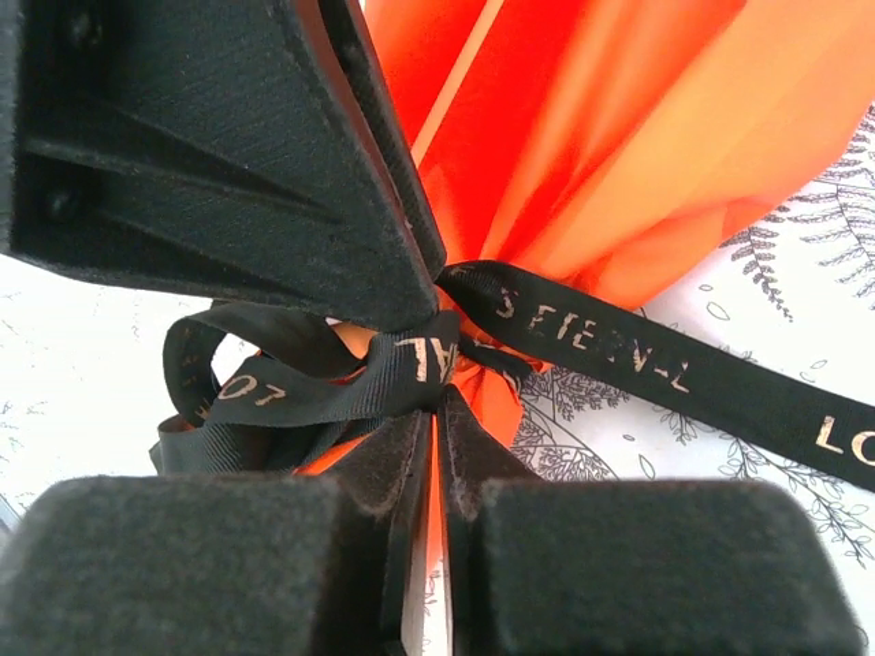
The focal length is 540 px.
Q1. Operator check: the ribbon at (643, 358) left or right of TCP?
A1. right

Q2. How far ahead of the fingertips, along the gripper's axis, is the ribbon at (643, 358) (cm)?
A2. 2.1

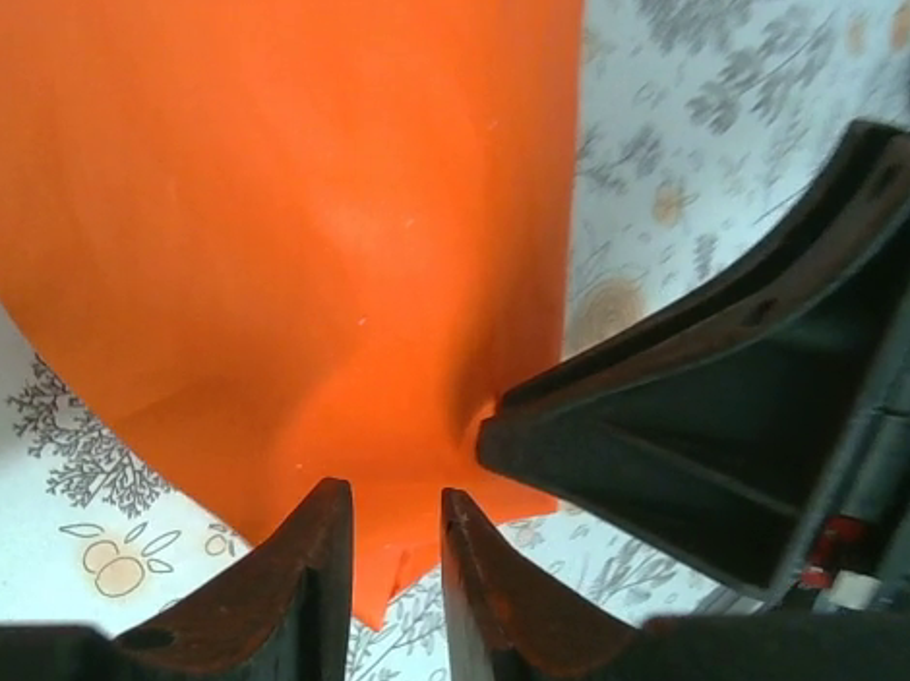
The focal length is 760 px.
Q3. Operator check: the orange paper at (277, 188) left or right of TCP?
A3. left

Q4. How far ahead of the fingertips, along the gripper's axis, is the orange paper at (277, 188) (cm)?
A4. 7.2

